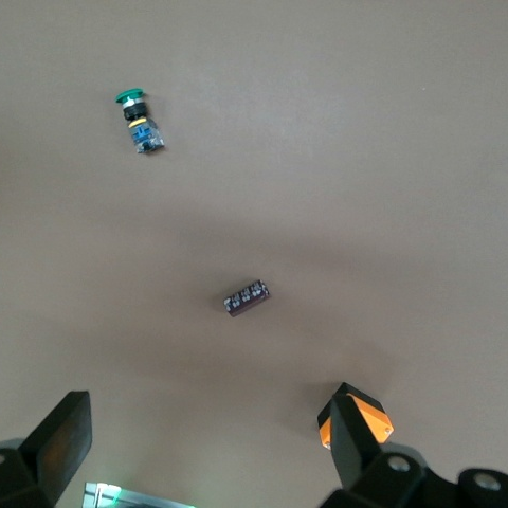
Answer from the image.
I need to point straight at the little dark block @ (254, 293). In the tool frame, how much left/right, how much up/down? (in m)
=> right: 0.03 / down: 0.04
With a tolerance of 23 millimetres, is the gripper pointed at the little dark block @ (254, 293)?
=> No.
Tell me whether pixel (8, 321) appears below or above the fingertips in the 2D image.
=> Above.
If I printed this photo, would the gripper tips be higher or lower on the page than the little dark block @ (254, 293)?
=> Lower.
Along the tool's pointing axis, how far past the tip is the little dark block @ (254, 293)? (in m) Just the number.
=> 0.42
